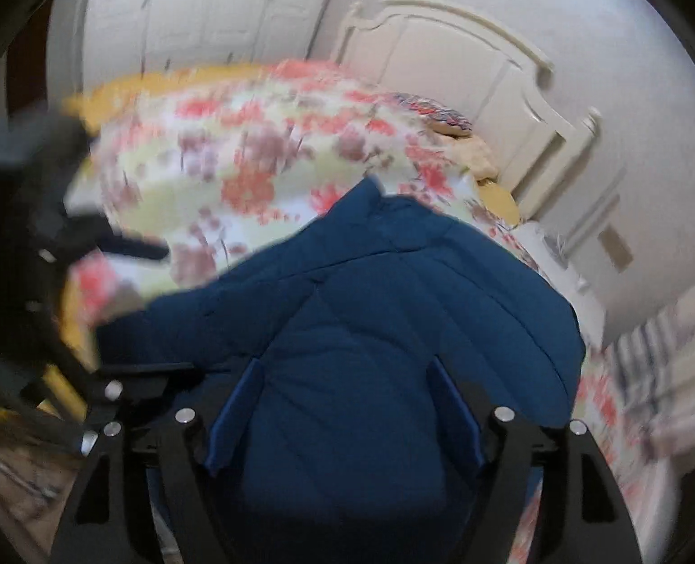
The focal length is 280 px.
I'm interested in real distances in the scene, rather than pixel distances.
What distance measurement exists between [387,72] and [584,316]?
5.138 ft

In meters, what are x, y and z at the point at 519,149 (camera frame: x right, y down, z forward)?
(0.730, -0.569, 0.917)

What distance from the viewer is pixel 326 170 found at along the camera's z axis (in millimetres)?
368

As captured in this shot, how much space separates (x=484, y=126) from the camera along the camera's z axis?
1.005 metres

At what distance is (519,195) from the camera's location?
100.5 centimetres

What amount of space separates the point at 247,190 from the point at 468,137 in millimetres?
992

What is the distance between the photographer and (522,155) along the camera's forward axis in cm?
91.9

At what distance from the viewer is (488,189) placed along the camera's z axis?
97.8cm

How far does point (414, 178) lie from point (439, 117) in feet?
2.305

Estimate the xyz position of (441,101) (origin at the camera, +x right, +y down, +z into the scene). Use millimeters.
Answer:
(468, -899, 1112)

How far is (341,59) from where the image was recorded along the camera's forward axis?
146.5 centimetres

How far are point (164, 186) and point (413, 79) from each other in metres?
1.445

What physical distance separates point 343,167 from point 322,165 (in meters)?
0.031

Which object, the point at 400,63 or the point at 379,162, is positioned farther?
the point at 400,63

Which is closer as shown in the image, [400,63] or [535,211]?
[535,211]

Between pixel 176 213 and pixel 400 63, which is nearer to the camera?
pixel 176 213

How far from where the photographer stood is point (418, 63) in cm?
109.6

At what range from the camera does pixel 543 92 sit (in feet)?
2.398

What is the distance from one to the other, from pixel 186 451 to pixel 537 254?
1076mm

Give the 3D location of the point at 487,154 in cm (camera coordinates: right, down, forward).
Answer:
(60.2, -55.4, 99.7)

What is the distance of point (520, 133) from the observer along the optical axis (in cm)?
88.3

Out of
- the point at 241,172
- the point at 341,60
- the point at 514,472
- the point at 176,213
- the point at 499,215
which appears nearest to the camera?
the point at 514,472

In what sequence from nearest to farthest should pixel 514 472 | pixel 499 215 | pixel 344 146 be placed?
pixel 514 472, pixel 344 146, pixel 499 215
